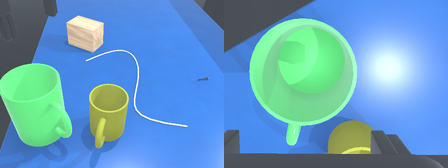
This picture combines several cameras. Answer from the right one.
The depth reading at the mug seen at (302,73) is 32 cm.
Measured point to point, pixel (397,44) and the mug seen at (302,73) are 12 cm apart.
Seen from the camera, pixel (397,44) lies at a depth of 32 cm.
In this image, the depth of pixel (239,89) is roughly 33 cm.
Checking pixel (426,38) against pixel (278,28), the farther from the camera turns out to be pixel (426,38).
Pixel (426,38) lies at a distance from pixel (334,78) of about 12 cm.
